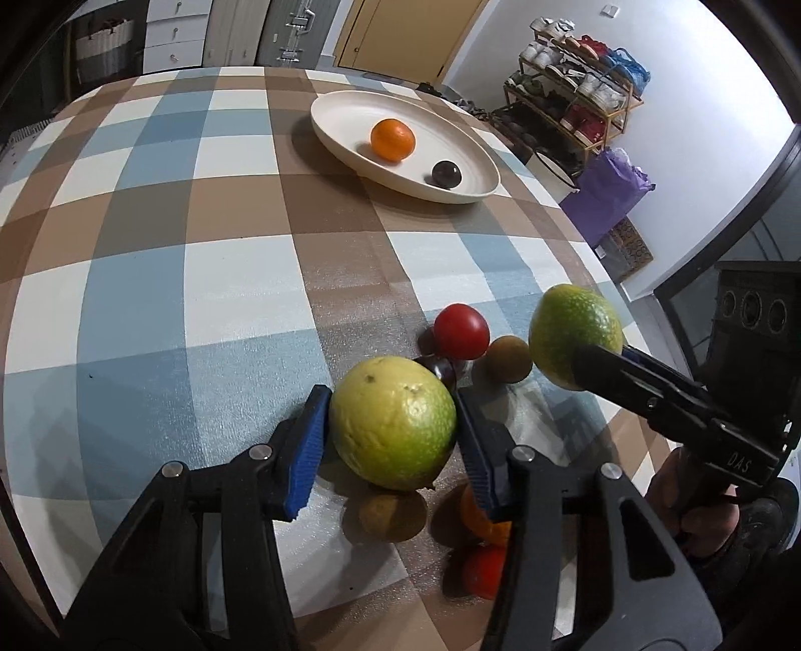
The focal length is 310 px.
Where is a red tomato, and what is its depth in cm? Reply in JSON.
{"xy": [460, 326], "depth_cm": 15.6}
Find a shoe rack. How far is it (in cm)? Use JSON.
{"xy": [551, 77], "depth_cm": 104.1}
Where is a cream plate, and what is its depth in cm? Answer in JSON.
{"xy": [343, 116], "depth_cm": 26.6}
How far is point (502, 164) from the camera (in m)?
0.383
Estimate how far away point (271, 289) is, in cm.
15.3
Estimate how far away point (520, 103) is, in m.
1.383
